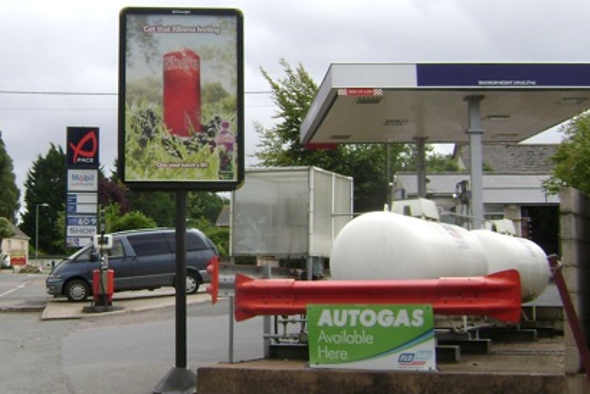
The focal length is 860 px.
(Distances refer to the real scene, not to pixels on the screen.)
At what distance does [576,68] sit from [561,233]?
28.6 ft

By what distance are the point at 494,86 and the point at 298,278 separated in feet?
21.1

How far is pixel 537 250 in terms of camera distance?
13874 mm

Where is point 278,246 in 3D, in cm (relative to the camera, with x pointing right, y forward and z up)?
(-23, 1207, -69)

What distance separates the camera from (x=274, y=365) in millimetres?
9395

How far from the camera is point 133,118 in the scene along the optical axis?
31.3ft

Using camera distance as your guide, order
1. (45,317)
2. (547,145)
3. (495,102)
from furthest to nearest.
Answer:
(547,145), (45,317), (495,102)

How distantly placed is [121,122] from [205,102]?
0.94 meters

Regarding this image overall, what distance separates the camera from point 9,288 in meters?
34.5

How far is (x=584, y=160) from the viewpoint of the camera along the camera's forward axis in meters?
11.1

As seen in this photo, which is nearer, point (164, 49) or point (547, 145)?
point (164, 49)

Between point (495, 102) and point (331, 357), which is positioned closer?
point (331, 357)

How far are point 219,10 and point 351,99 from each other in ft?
24.6

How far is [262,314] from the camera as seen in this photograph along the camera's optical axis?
9.01m

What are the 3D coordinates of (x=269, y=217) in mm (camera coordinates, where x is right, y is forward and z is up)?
(-350, 12040, -291)

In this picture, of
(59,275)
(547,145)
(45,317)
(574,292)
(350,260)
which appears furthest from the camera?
(547,145)

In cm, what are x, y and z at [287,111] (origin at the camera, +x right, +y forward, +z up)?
(-33, 3582, 355)

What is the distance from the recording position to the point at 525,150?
4091 cm

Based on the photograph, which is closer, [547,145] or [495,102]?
[495,102]

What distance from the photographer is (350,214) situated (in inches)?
488

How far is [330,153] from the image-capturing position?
3699 centimetres

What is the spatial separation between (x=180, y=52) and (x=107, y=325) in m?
10.2

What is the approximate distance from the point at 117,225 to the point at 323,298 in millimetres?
45070
